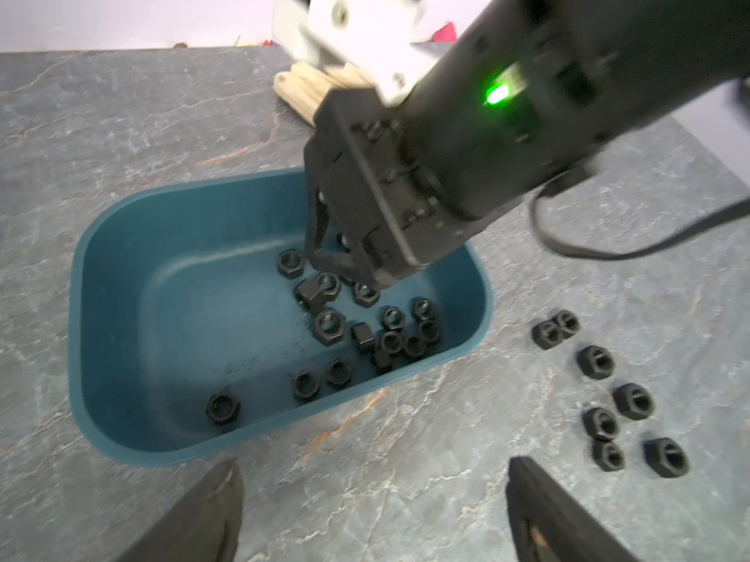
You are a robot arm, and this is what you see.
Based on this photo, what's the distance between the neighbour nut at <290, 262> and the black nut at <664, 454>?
0.32 metres
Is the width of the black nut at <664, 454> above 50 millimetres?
no
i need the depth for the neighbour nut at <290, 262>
0.28 metres
